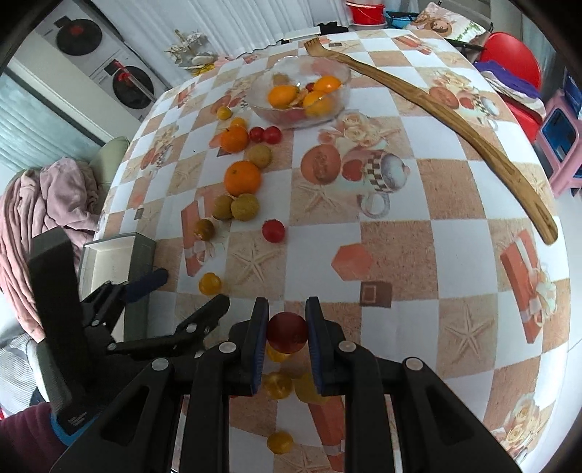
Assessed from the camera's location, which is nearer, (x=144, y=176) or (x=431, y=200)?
(x=431, y=200)

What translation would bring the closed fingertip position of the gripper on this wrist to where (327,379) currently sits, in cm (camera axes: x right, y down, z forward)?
(1.3, 0.7, -6.5)

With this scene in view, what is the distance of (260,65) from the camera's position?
332 millimetres

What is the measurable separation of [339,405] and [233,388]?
4.98 inches

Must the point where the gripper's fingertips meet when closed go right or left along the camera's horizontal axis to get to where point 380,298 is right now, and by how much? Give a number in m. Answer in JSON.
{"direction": "right", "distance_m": 0.072}

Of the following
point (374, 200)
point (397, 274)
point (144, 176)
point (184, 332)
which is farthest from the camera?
point (144, 176)

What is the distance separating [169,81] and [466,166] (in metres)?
2.869

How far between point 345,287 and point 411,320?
60 millimetres

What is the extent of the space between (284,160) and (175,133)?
26.2cm

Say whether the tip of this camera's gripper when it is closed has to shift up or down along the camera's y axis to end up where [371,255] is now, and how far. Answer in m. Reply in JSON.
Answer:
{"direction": "up", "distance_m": 0.030}

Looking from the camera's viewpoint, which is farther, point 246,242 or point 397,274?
point 246,242

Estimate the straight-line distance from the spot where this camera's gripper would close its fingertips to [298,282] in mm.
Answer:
58

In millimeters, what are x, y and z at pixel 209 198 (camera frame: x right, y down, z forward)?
(-90, -60, 251)

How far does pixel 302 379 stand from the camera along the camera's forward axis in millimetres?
145

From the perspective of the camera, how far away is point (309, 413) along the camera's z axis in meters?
0.148

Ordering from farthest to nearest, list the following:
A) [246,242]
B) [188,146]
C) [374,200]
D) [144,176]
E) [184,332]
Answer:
[144,176] > [188,146] > [246,242] > [374,200] > [184,332]

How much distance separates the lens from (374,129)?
20.5cm

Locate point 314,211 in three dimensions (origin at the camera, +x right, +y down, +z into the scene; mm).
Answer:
(26, -34, 200)

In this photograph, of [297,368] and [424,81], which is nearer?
[297,368]

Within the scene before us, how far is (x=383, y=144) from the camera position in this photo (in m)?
0.196

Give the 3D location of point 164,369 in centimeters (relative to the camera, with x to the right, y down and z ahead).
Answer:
(-4.2, 4.2, 6.1)

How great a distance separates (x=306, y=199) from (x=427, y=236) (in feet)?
0.379

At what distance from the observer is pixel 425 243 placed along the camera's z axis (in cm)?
15.8

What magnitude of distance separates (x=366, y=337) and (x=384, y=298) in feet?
0.108

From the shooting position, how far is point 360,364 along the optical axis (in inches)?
2.56

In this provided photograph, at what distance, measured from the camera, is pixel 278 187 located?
222 mm

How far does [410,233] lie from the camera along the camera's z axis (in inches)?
6.49
